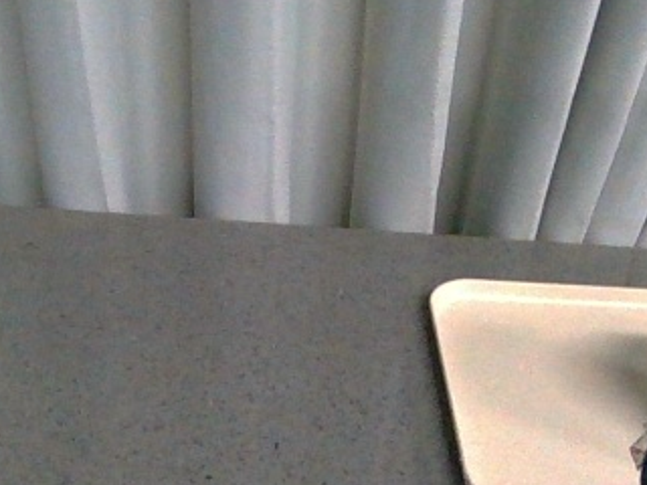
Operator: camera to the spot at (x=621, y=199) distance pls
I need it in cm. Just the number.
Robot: 66.9
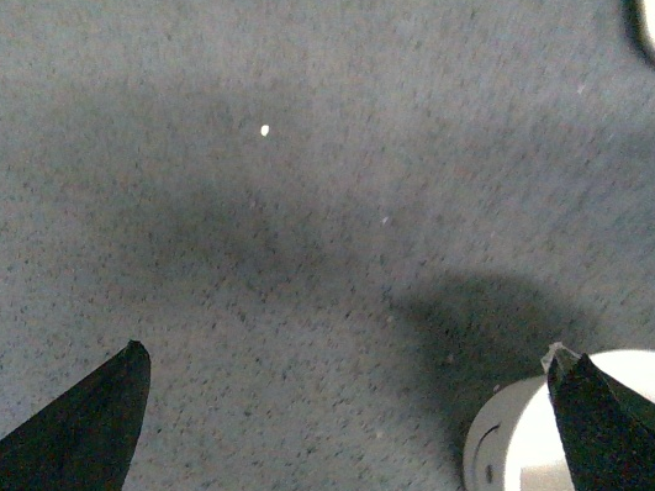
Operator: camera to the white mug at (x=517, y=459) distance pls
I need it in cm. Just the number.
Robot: 15.7
